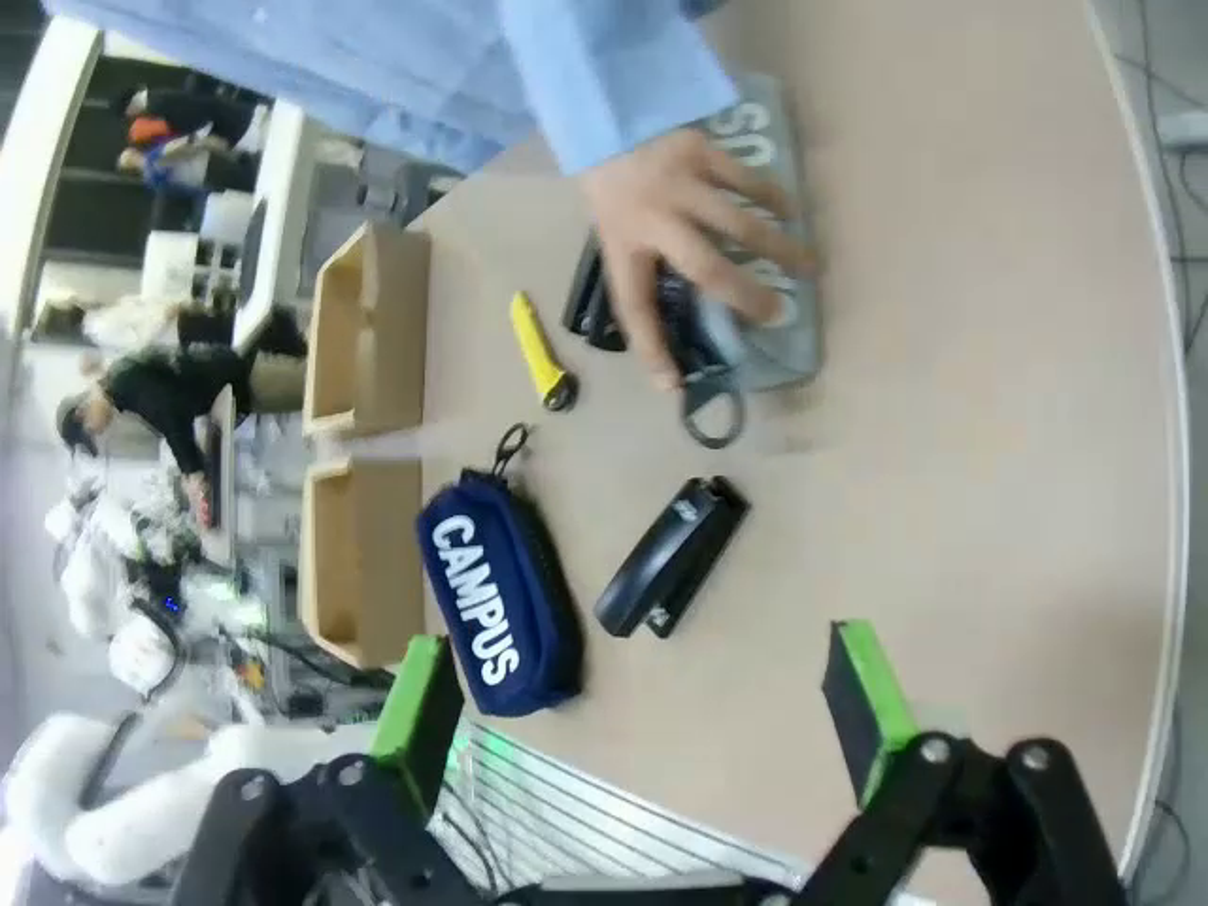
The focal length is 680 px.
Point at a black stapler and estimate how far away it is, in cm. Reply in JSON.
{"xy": [652, 589], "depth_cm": 41.4}
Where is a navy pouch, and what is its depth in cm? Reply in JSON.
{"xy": [493, 567], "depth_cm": 56.7}
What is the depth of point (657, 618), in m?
0.45
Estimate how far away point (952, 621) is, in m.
0.30
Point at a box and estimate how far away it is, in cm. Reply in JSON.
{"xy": [370, 293], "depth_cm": 74.8}
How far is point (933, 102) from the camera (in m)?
0.31
